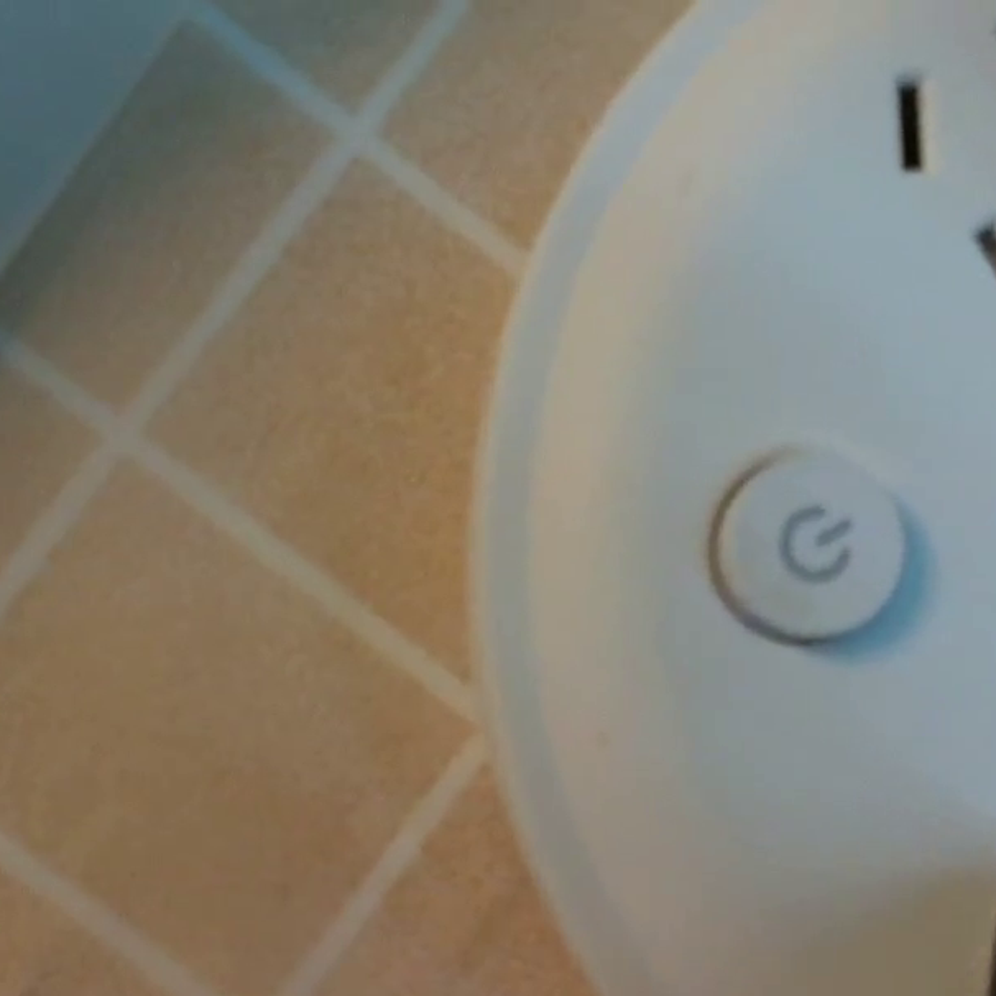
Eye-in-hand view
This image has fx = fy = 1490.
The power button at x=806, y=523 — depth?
115mm

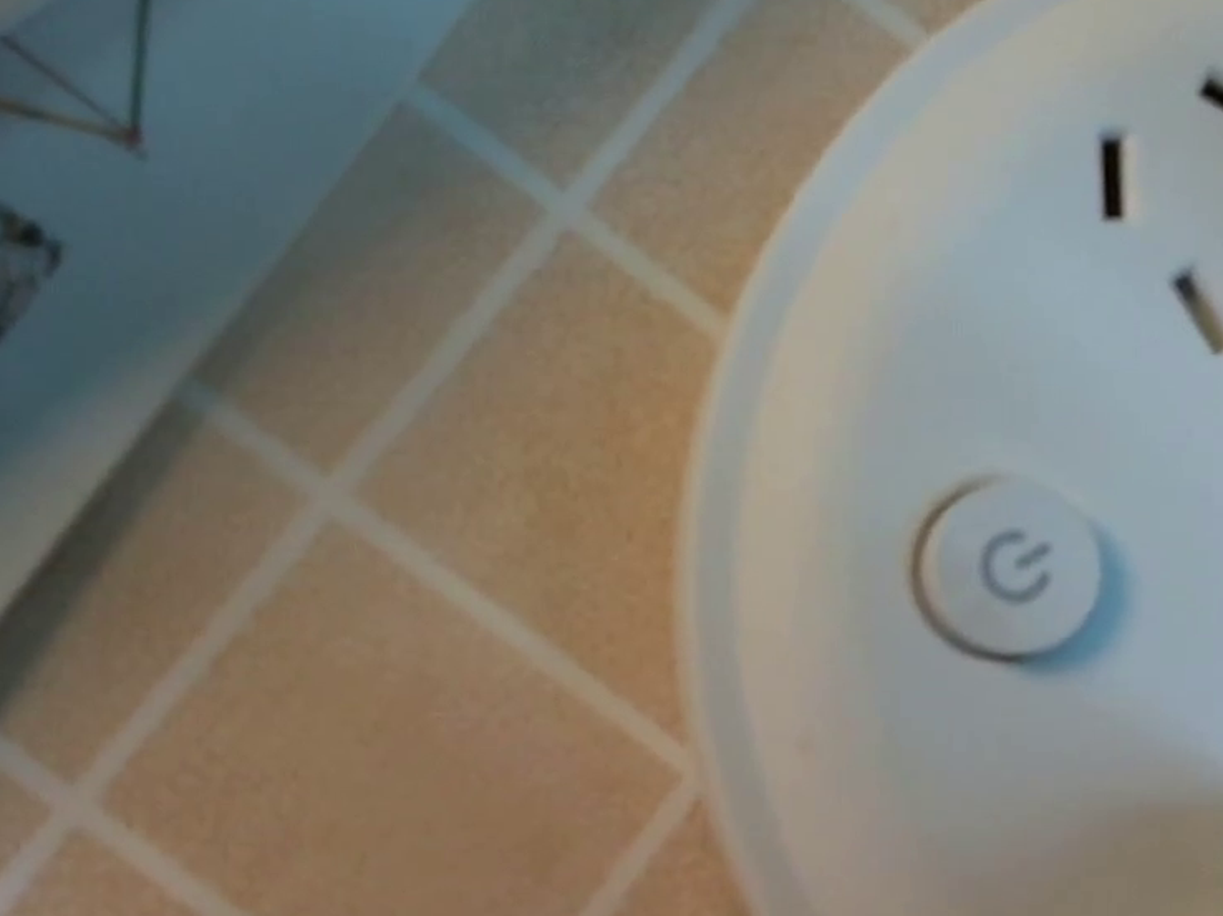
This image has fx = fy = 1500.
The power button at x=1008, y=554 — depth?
120mm

